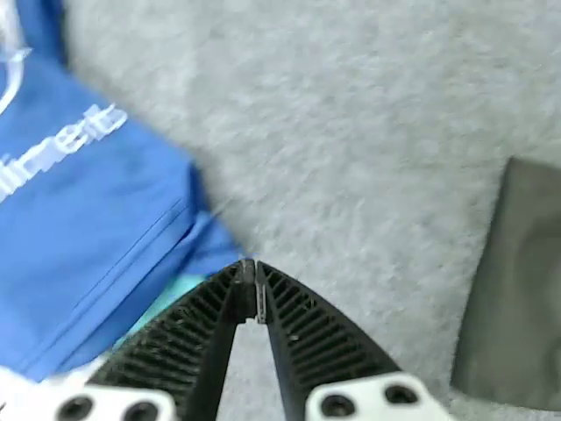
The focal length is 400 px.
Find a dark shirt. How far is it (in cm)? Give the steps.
Pixel: (521, 281)
Endpoints: (505, 167), (505, 403)
Size in pixels = 403 − 167 = 236 px
Physical size ≈ 16.9 cm
Distance from the camera = focal length × physical size / size in pixels = 400 × 16.9 / 236 = 28.6 cm
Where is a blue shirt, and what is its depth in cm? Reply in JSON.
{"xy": [80, 202], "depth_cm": 21.7}
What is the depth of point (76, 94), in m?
0.239
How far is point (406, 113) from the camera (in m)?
0.268
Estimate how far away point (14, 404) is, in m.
0.235
